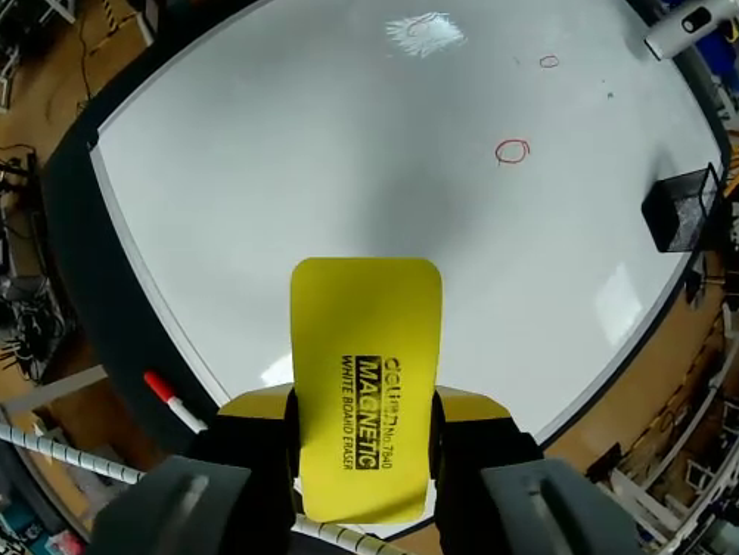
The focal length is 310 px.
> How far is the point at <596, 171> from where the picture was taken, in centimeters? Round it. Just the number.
26
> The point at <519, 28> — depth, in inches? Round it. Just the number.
10
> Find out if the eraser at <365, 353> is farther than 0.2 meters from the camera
No.
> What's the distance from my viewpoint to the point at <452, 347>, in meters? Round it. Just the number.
0.26
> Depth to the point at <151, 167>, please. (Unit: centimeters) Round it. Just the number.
24
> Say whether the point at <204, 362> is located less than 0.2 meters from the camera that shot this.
No.
